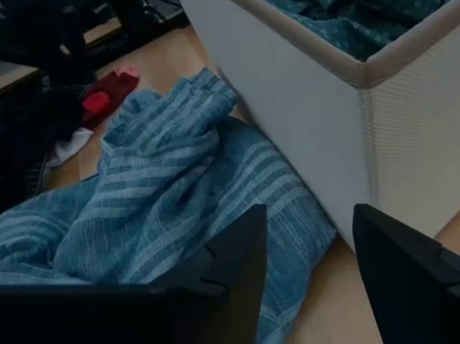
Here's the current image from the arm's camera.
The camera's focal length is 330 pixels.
To aim the arm at the tan cardboard box @ <429, 109>, jog it 5 cm to the right and 3 cm up.
Measured from the camera, the tan cardboard box @ <429, 109> is 13 cm away.
